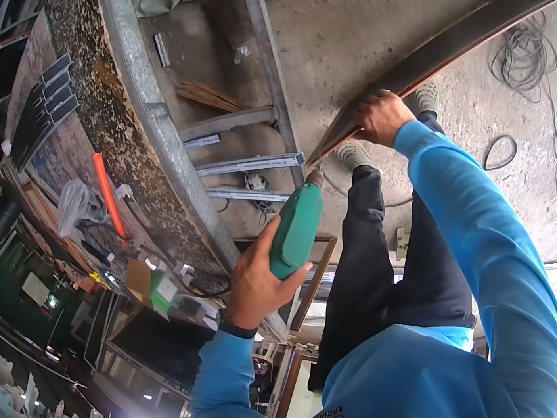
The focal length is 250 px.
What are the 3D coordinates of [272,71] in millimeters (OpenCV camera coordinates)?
(-34, -488, 768)

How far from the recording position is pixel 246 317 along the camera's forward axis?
0.332 m

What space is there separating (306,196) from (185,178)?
8.28 inches

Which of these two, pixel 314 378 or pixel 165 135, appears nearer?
pixel 165 135

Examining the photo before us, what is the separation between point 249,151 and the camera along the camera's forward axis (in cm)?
123.8

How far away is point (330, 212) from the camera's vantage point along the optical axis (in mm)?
1339

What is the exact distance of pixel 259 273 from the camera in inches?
13.47

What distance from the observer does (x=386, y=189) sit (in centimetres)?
110.5

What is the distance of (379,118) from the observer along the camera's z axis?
0.377 m

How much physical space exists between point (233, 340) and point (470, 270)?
1.170 feet

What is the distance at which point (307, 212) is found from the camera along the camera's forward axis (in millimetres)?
383

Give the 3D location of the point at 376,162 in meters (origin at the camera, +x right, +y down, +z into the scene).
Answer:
(0.432, -0.209, 1.012)

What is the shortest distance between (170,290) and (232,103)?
842mm

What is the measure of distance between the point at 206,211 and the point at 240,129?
0.805 metres

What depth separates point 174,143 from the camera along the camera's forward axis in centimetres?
37.1

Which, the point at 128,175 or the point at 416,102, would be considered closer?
the point at 128,175

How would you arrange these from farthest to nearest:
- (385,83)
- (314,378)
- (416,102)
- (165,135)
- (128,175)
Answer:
(385,83)
(416,102)
(314,378)
(128,175)
(165,135)

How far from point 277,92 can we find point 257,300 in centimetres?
74.1

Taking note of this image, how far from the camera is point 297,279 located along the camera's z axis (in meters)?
0.355

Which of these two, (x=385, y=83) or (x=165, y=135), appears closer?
(x=165, y=135)

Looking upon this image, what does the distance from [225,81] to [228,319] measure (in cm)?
102.7

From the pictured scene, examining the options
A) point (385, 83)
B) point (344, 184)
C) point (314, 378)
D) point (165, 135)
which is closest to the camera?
point (165, 135)

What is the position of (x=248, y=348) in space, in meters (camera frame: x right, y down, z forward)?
(-0.053, 0.221, 0.343)
